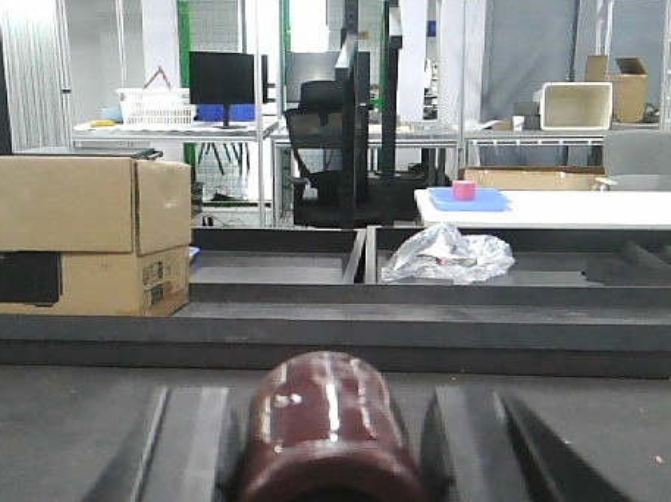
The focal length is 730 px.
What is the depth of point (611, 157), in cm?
313.4
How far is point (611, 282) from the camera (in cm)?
159.9
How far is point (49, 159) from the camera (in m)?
0.973
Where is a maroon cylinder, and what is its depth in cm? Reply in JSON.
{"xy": [328, 442], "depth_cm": 9.5}
